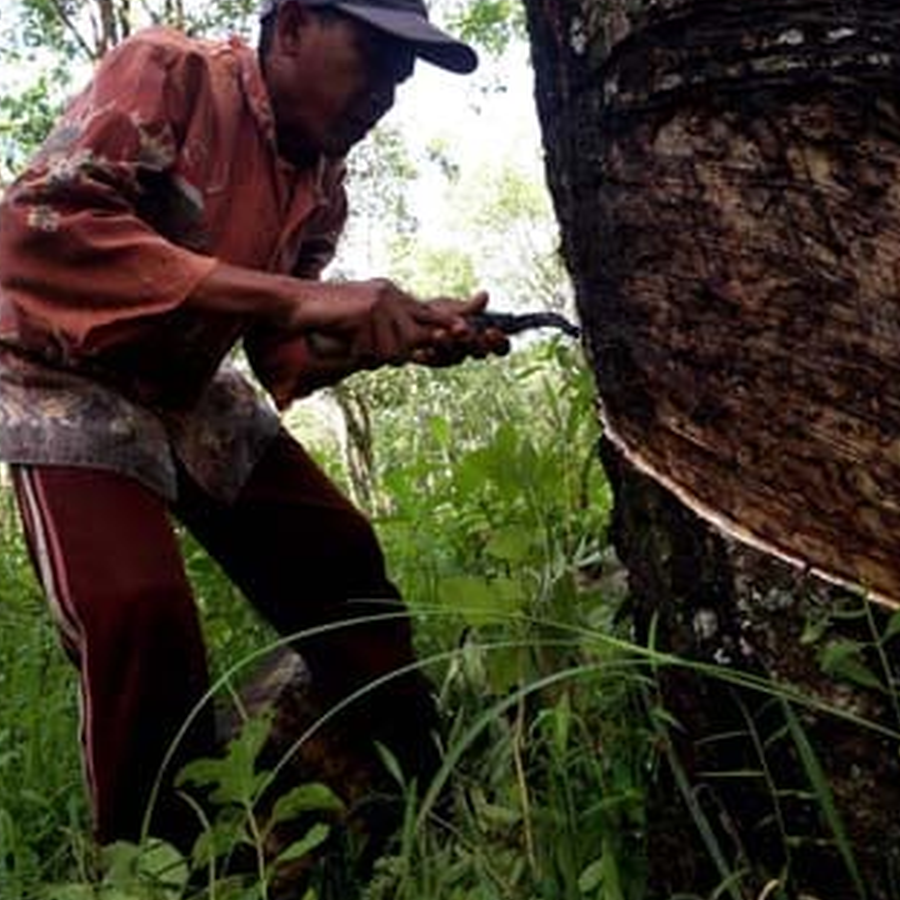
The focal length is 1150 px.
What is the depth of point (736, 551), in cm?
103.9
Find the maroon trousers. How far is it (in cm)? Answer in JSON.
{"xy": [163, 620], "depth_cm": 154.5}
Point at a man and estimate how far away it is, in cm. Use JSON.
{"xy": [157, 386], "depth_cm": 179.9}
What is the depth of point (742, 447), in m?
1.05
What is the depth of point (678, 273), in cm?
110.2
